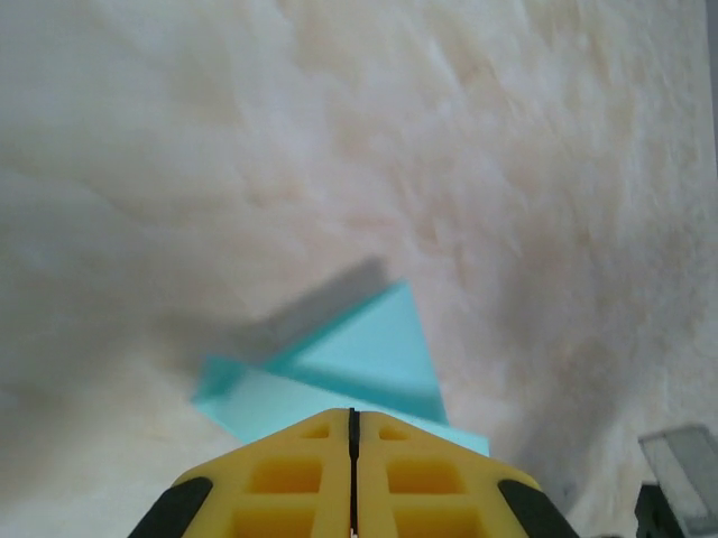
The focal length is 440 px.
<question>How long would a straight line from the paper at (370, 346) to the spot at pixel (627, 83) be? Answer in a sentence.</question>
<answer>The vector from the paper at (370, 346) to the spot at pixel (627, 83) has a length of 13.0 inches.</answer>
<question>The spot at pixel (245, 479) is how far from the camera? Answer in a sentence.</question>
<answer>The z-distance from the camera to the spot at pixel (245, 479) is 2.5 inches.</answer>
<question>Please tell me the depth of the spot at pixel (395, 423) as seen from the camera. Answer in a sentence.</question>
<answer>In camera coordinates, the spot at pixel (395, 423) has a depth of 3.3 inches.</answer>
<question>The spot at pixel (627, 83): how much farther than the spot at pixel (407, 406)? Answer in a sentence.</question>
<answer>Seen from the camera, the spot at pixel (627, 83) lies further off than the spot at pixel (407, 406) by about 6.8 inches.</answer>
<question>Which of these is closer to the viewer: the paper at (370, 346) or the spot at pixel (375, 484)? Answer in a sentence.</question>
<answer>Looking at the paper at (370, 346) and the spot at pixel (375, 484), what sits nearer the lens is the spot at pixel (375, 484).</answer>
<question>is the camera less than 2 inches away from the spot at pixel (132, 470)</question>
<answer>no</answer>
<question>If you stretched a string from the spot at pixel (476, 113) straight to the spot at pixel (375, 484), how long would it be? Answer in a sentence.</question>
<answer>The actual distance between the spot at pixel (476, 113) and the spot at pixel (375, 484) is close to 7.4 inches.</answer>
